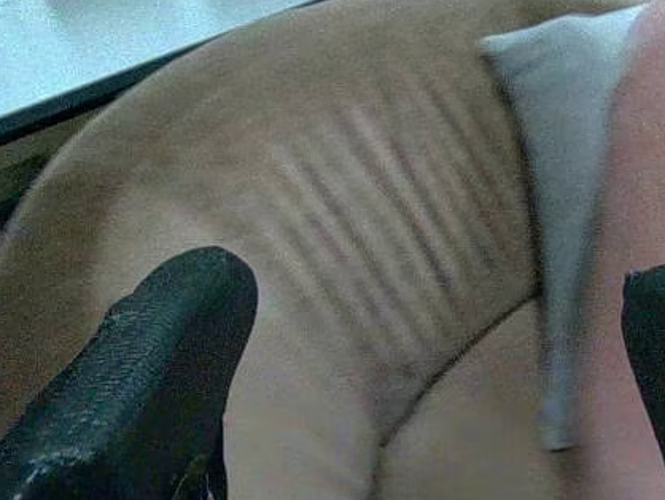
Input: Which is at less depth: the spot at pixel (x=315, y=459) or the spot at pixel (x=350, y=419)?
Output: spot at pixel (x=315, y=459)
Input: For the log: distance between the spot at pixel (x=26, y=309) and the spot at pixel (x=350, y=419)? Report lengths in mm. Digits only.
Output: 265
Input: Quick check: how far is the spot at pixel (x=493, y=139) from the spot at pixel (x=396, y=367)? Report lengths in mm. Digits only.
Output: 251
Input: Judging from the image, how far is the spot at pixel (x=315, y=459) from the spot at pixel (x=221, y=32)? Report lengths in mm. Digits only.
Output: 449
Input: Which is closer to the camera if you compare the spot at pixel (x=26, y=309) and the spot at pixel (x=221, y=32)?
Output: spot at pixel (x=26, y=309)
Input: What's the range from the camera to the spot at pixel (x=493, y=139)? Report lengths in mm. Digits only.
Output: 655
Input: How much distance separates the camera from the spot at pixel (x=396, y=367)? Report lengths in mm. Digits only.
Output: 607
Input: In this image, is the spot at pixel (x=567, y=109) over 1000 mm away from the camera?
Output: No
